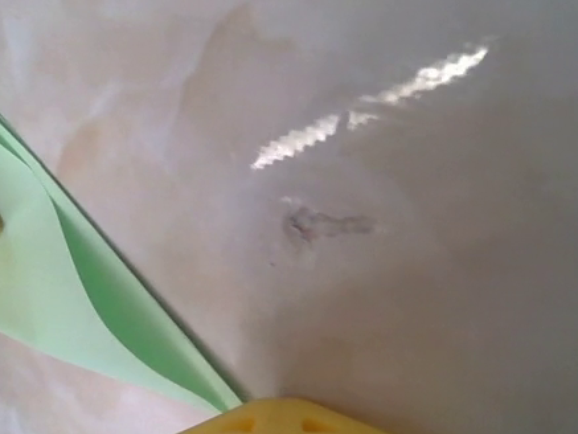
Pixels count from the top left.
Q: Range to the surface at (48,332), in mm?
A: 125 mm.
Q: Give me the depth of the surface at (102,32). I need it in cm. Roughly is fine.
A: 8 cm.
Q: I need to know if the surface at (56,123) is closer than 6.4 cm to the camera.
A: No.
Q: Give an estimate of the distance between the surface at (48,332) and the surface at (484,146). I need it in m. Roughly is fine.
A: 0.11 m.
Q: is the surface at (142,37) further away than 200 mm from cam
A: No.
